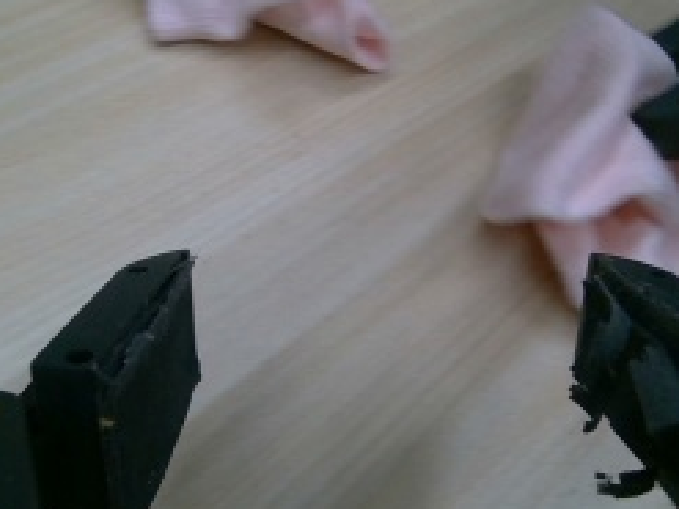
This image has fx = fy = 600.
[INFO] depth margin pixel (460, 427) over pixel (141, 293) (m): 0.047
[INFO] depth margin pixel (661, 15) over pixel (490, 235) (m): 0.076
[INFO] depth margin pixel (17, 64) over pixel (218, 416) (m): 0.037
